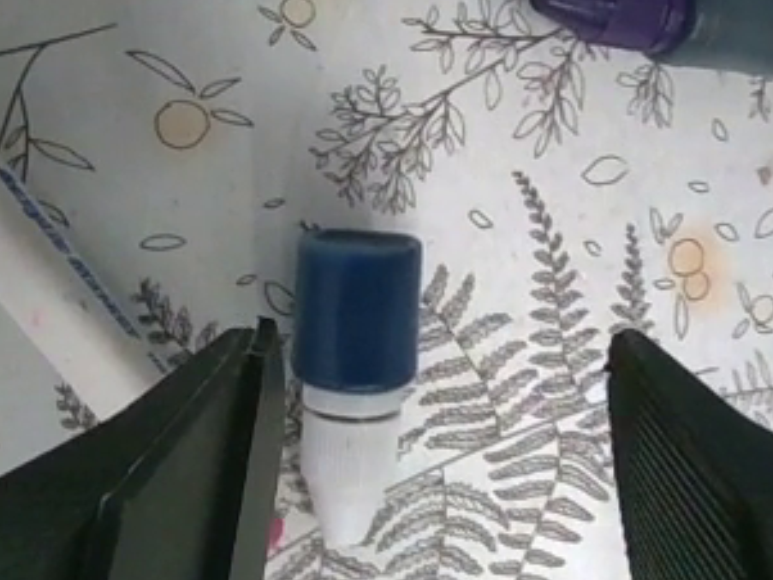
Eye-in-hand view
Where the lid at pixel (355, 355) currently is, that's where the bottle at pixel (694, 11) should go; what's the move in the camera's left/right, up/down and forward/back directions? Answer in inches. Use signs: + is left and down and forward. Answer in JSON.
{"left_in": 2.3, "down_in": 2.3, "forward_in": -1.2}
Is the lid over 1.5 in wide? Answer in JSON.
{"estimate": false}
